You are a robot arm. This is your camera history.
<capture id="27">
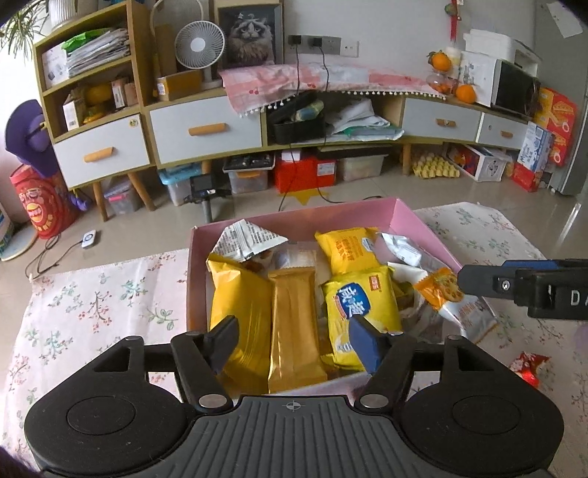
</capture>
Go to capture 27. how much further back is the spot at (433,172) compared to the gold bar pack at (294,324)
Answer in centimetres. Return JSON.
{"result_cm": 96.7}
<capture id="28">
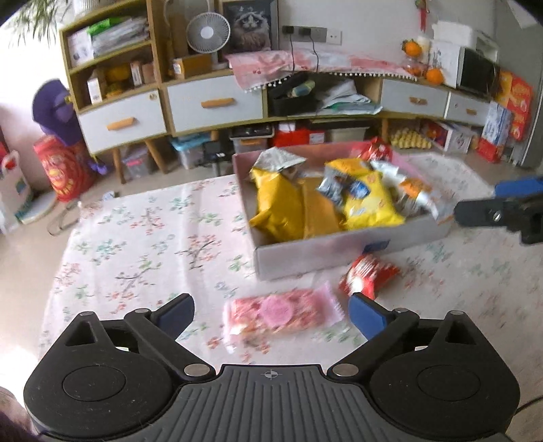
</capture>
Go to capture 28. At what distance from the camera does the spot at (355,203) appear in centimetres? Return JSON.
{"result_cm": 25.0}
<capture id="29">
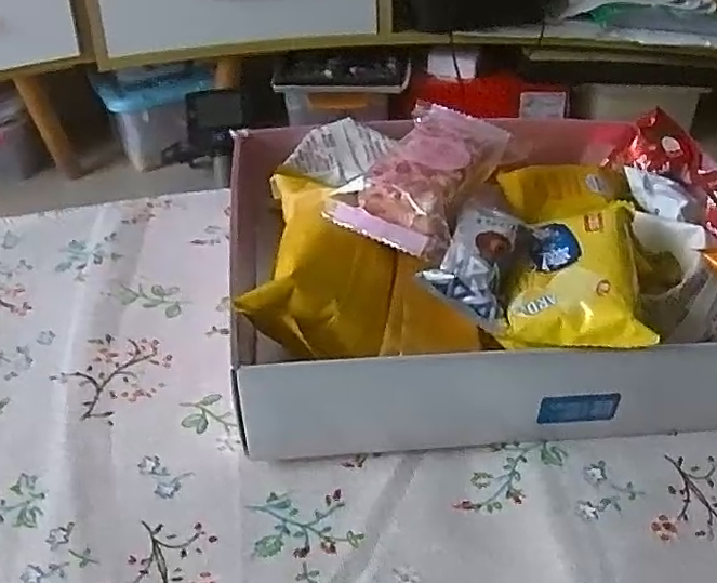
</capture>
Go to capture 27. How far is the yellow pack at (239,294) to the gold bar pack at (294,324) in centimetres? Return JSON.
{"result_cm": 4.7}
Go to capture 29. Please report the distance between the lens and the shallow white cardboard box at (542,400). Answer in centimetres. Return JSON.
{"result_cm": 28.2}
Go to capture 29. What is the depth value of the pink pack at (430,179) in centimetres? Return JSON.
{"result_cm": 32.1}
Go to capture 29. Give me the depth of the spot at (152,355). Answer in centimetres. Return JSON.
{"result_cm": 34.7}
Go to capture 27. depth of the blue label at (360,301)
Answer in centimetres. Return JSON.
{"result_cm": 19.2}
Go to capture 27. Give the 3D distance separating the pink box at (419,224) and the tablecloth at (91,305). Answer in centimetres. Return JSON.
{"result_cm": 39.1}
